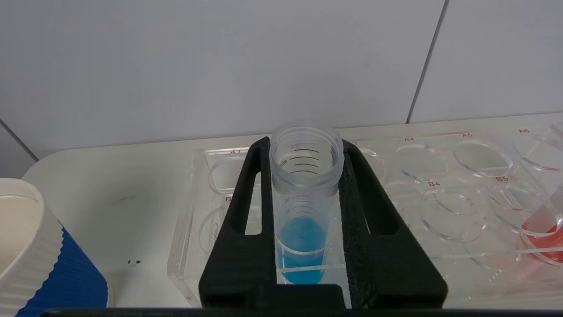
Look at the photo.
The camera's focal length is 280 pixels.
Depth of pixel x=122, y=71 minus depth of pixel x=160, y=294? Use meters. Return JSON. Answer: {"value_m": 0.05}
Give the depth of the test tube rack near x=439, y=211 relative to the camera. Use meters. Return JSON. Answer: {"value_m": 0.22}
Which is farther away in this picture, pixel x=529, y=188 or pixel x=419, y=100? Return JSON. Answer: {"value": "pixel x=419, y=100"}
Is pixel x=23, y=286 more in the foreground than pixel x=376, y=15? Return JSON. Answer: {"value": true}
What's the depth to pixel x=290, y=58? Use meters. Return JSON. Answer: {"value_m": 0.25}
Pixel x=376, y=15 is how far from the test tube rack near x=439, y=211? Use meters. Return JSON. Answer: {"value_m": 0.16}
